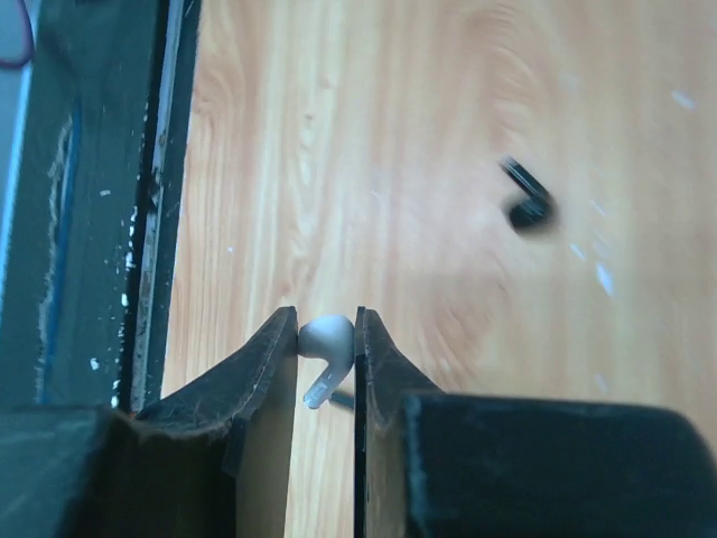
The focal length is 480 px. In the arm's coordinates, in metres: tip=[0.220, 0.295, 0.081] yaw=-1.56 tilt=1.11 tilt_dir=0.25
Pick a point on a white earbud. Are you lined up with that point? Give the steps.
White earbud: at (327, 340)
Where the gripper would land, going straight down: (392, 332)
Gap right in the picture: about 0.009 m, ignoring height (the point only appears left of the landing spot because of the viewpoint)
Gap up in the picture: about -0.005 m
Picture right, in the arm's axes = (cos(yaw), sin(yaw)) = (cos(-1.56), sin(-1.56)) = (0.011, -1.000)
Picture up, in the arm's axes = (-sin(yaw), cos(yaw)) = (1.000, 0.011)
Move = gap right * picture right + gap up * picture up = 0.009 * (0.011, -1.000) + (-0.005) * (1.000, 0.011) = (-0.005, -0.009) m
Target = tip + move = (0.220, 0.295) + (-0.005, -0.009) = (0.215, 0.286) m
Length of the move = sqrt((-0.005)^2 + (-0.009)^2) = 0.010 m
Lined up (within 0.02 m)? 0.010 < 0.02, so yes
